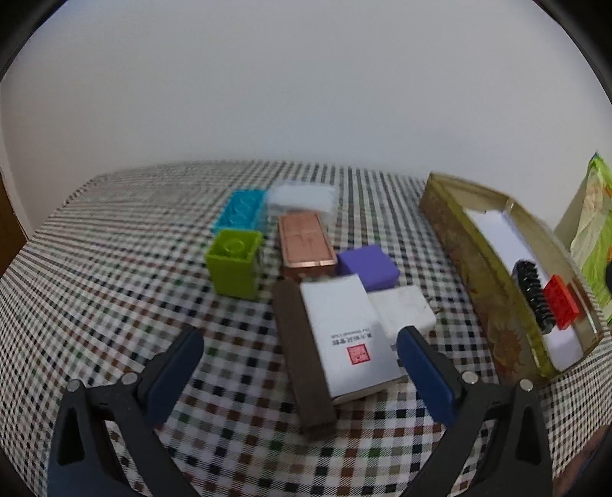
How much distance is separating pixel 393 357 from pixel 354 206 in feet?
0.657

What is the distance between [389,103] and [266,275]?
319mm

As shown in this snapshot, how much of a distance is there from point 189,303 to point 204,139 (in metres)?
0.321

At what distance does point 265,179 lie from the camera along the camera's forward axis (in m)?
0.315

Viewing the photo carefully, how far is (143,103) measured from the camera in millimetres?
288

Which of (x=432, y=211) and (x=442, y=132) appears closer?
(x=432, y=211)

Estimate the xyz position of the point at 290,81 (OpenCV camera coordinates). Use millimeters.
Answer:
(-16, -268, 277)

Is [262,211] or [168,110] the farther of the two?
[168,110]

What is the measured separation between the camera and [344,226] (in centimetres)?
24.2

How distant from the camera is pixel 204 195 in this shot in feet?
0.913

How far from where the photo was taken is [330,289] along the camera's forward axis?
14.4cm

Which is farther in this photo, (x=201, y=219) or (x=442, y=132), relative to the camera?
(x=442, y=132)

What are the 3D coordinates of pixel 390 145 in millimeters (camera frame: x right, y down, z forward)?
(148, -190, 334)

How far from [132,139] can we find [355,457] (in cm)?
56.5

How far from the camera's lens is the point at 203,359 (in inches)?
5.16

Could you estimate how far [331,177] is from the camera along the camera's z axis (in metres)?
0.331

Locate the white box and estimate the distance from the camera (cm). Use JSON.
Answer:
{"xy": [344, 328], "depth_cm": 12.5}

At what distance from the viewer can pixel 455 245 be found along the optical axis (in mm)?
202
